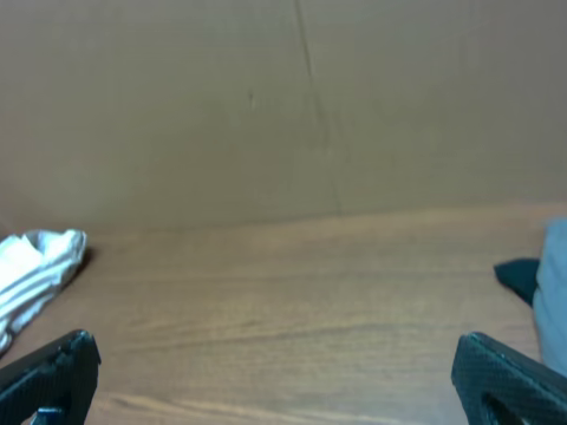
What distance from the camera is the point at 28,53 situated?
630mm

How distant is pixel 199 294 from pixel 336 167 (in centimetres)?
30.5

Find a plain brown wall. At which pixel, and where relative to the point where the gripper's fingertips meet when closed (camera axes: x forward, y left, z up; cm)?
[291, 106], offset (50.5, -1.4, 20.0)

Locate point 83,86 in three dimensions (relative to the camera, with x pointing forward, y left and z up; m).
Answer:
(0.646, 0.344, 0.216)

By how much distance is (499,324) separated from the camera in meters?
0.43

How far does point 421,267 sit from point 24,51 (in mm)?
725

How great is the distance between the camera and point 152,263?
0.71 m

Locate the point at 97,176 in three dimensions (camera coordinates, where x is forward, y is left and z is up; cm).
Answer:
(76.1, 37.5, 7.3)

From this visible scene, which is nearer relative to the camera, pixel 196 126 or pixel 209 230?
pixel 196 126

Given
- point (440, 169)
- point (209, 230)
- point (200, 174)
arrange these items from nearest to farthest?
1. point (440, 169)
2. point (200, 174)
3. point (209, 230)

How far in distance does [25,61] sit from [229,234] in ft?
1.52

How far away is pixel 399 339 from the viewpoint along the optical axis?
44.6 centimetres

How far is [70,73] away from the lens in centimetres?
63.7

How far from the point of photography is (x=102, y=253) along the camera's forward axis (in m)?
0.79

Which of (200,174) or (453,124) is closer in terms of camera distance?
(453,124)

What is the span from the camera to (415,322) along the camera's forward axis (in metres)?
0.46

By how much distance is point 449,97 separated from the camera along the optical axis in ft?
1.79

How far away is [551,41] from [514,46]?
4.1cm
